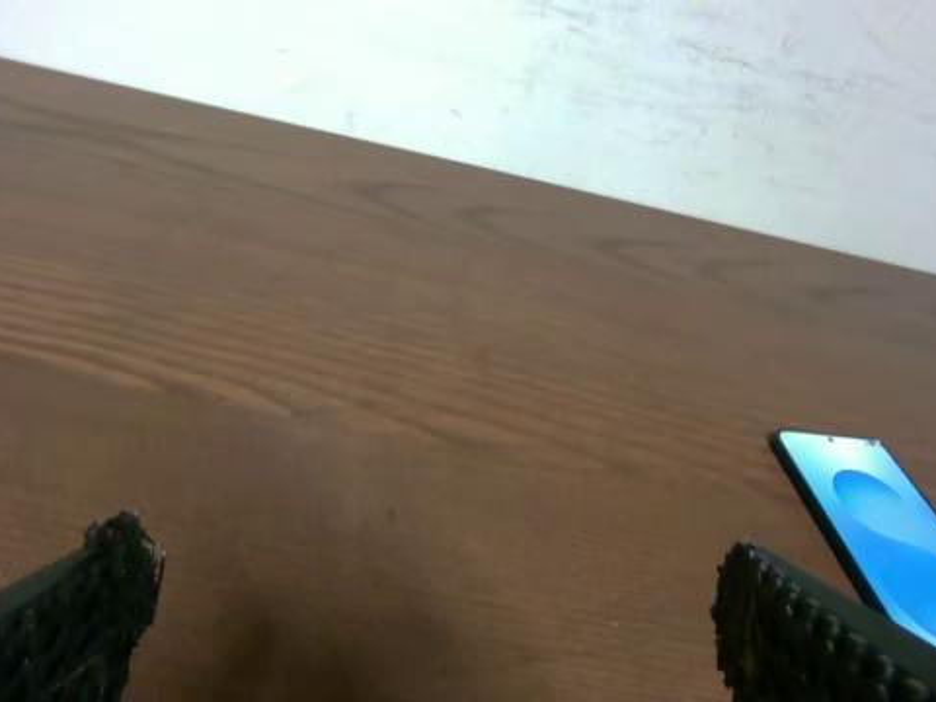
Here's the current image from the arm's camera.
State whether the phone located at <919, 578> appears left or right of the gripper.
Right.
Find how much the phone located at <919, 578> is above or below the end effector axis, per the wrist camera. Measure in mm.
Down 157 mm.
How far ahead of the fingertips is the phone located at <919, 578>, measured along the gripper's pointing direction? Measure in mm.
151 mm.
